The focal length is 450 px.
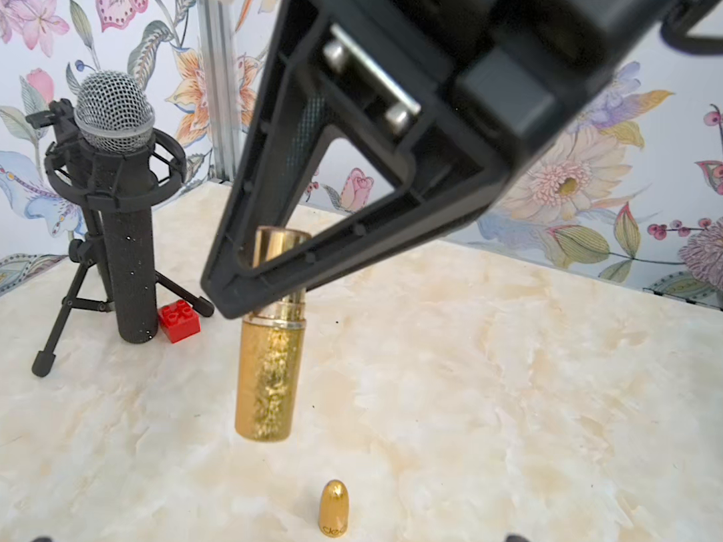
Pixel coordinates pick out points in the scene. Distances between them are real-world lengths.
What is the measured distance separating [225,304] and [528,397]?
0.350 meters

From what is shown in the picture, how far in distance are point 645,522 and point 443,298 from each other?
0.820ft

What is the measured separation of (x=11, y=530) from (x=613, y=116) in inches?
26.60

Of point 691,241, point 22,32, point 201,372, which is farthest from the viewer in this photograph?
point 691,241

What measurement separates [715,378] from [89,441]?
0.535 meters

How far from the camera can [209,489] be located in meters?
0.299

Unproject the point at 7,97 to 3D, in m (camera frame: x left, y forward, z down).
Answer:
(0.396, 0.455, -0.183)

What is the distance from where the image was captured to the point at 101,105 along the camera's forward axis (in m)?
0.271

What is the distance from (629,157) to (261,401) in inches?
22.82

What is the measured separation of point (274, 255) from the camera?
0.384 feet

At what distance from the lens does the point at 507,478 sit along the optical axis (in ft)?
1.111

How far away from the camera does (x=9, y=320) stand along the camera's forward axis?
419mm

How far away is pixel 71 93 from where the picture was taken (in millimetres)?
523

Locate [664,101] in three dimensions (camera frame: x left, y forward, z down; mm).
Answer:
(-305, 548, -161)

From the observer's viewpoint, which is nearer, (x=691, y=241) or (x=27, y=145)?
(x=27, y=145)

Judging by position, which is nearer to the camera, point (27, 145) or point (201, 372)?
point (201, 372)

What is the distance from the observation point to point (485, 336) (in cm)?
46.9

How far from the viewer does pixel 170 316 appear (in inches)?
16.43

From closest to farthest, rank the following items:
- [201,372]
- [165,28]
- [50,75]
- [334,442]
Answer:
1. [334,442]
2. [201,372]
3. [50,75]
4. [165,28]

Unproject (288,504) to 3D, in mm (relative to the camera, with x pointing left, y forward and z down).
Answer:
(51, 298, 153)

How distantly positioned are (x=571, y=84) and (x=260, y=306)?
3.08 inches

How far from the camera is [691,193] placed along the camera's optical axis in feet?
1.875

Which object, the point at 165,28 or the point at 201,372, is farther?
the point at 165,28
